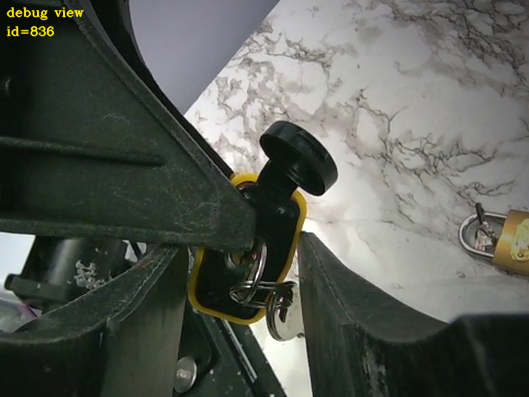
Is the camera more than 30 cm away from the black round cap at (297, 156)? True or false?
false
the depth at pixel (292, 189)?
13.9 cm
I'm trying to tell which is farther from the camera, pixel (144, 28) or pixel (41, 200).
pixel (144, 28)
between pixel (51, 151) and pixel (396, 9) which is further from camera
pixel (396, 9)
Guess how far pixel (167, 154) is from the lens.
12.3 cm
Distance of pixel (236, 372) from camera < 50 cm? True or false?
true
